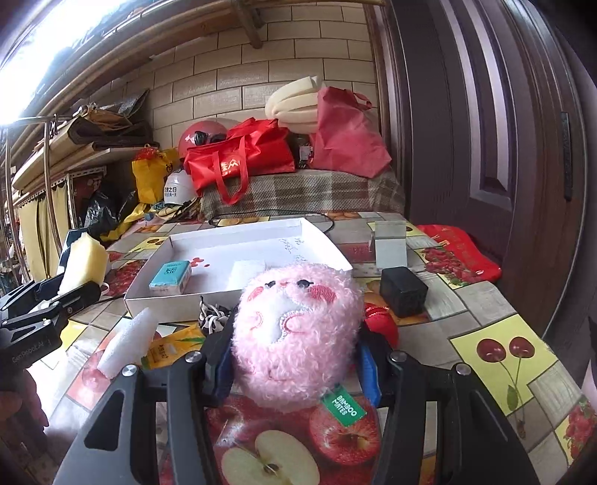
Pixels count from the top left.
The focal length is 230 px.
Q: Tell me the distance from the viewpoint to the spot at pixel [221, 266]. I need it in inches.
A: That's 15.2in.
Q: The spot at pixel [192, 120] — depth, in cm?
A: Roughly 97.3cm from the viewpoint.
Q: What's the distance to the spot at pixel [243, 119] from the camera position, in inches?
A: 38.4in from the camera.
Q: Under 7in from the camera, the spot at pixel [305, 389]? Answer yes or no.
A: yes
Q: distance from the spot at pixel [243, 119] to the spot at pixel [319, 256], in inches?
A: ~36.3in
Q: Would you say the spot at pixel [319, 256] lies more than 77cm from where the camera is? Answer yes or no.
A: no
